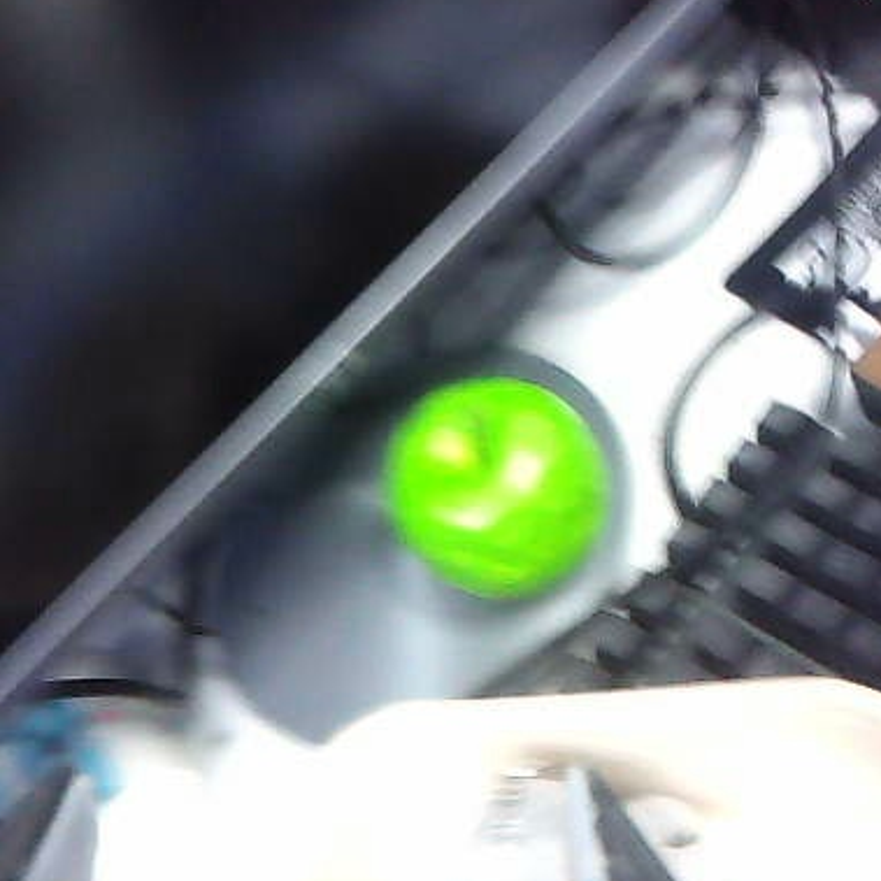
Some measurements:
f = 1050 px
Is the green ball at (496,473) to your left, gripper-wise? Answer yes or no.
no

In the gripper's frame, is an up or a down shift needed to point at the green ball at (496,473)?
down

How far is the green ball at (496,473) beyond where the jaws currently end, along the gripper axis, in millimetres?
241

